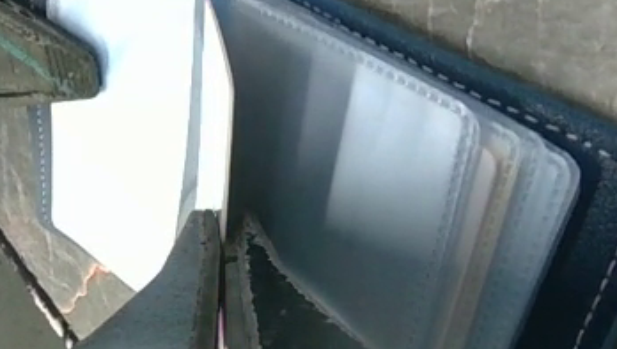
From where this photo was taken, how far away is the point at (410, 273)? 5.1 inches
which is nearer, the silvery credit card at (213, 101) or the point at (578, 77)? the point at (578, 77)
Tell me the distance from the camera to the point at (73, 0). 7.4 inches
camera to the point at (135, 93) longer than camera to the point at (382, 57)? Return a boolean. true
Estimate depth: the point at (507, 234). 4.5 inches
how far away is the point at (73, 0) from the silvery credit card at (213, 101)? 2.3 inches
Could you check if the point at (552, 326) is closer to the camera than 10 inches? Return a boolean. true
